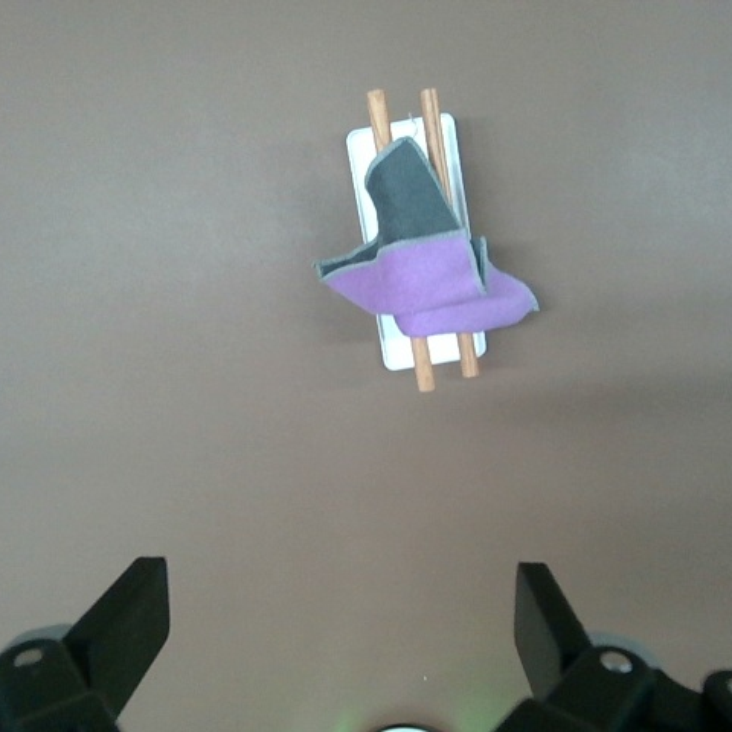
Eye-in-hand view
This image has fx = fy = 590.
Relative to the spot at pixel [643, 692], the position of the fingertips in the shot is higher.
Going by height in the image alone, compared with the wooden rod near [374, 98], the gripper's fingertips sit lower.
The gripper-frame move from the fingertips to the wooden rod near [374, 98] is 4 mm to the right, 247 mm up and 312 mm forward.
